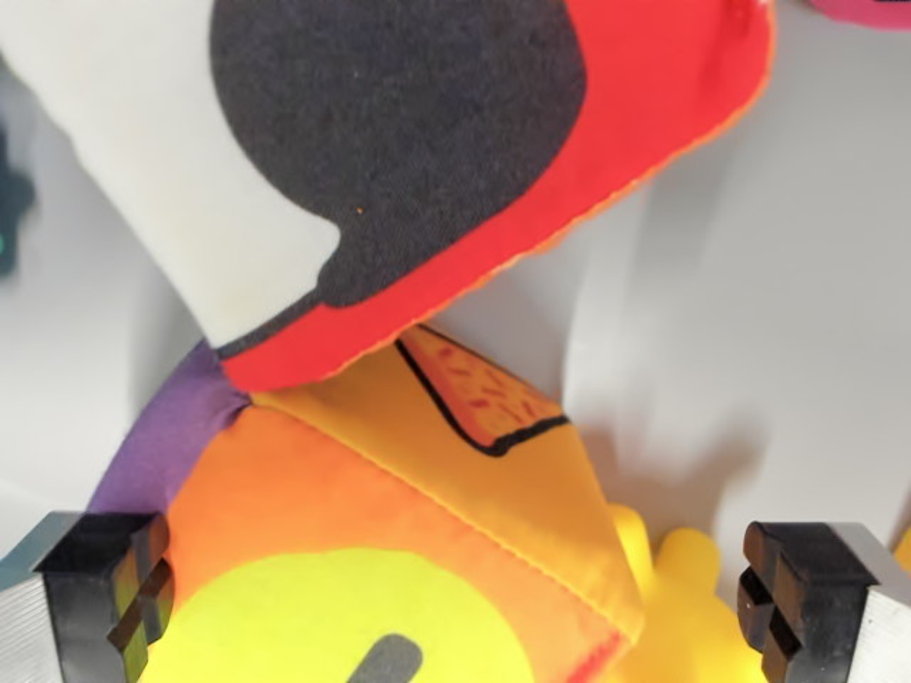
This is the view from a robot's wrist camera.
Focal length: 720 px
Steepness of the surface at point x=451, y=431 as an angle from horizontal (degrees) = 85
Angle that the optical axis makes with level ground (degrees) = 72
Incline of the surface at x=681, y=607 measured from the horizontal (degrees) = 83
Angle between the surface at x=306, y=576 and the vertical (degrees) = 88
